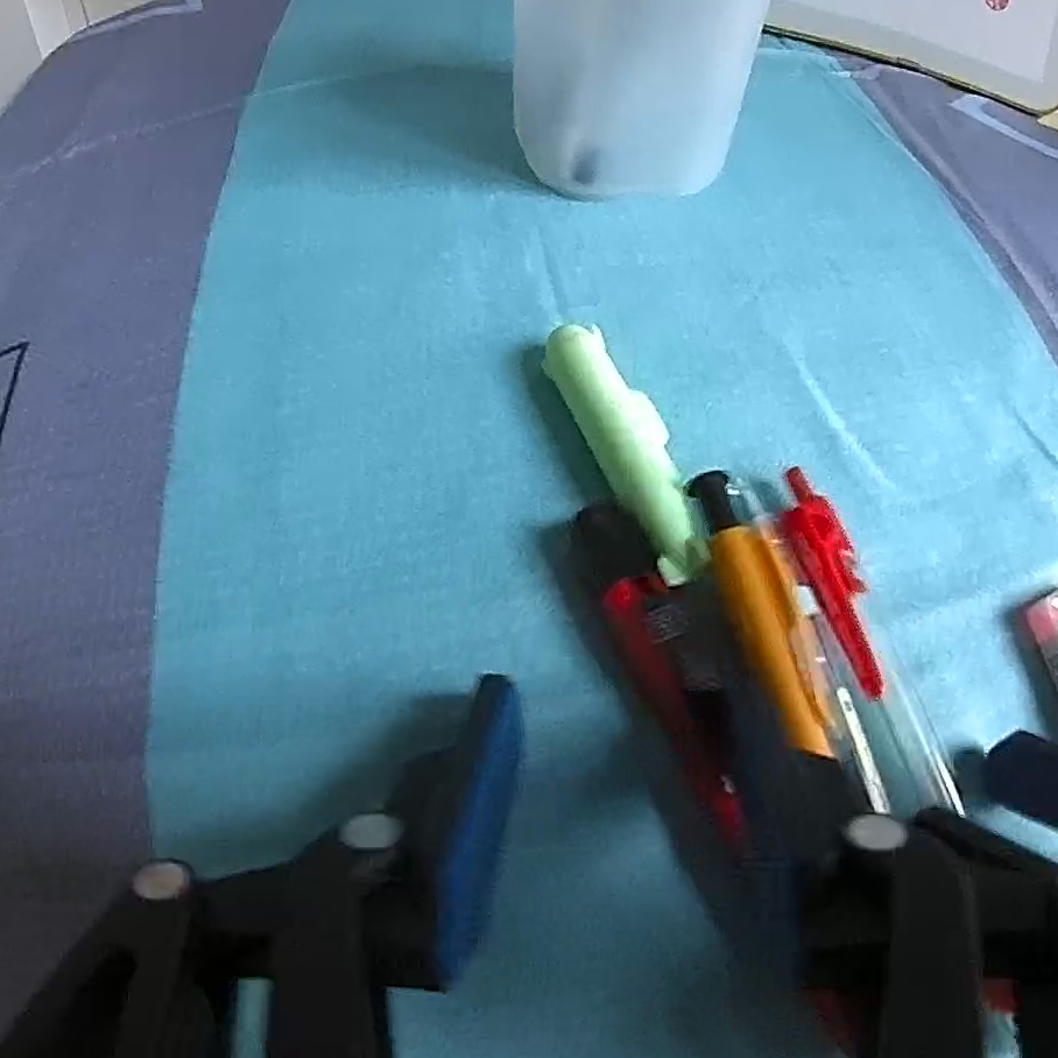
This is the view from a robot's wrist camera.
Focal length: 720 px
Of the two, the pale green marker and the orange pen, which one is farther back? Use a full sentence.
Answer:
Between the pale green marker and the orange pen, the more distant from the lens is the pale green marker.
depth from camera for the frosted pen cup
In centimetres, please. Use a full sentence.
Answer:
In camera coordinates, the frosted pen cup has a depth of 14.1 centimeters.
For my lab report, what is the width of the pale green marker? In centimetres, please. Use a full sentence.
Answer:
The real-world width of the pale green marker is close to 1.6 centimeters.
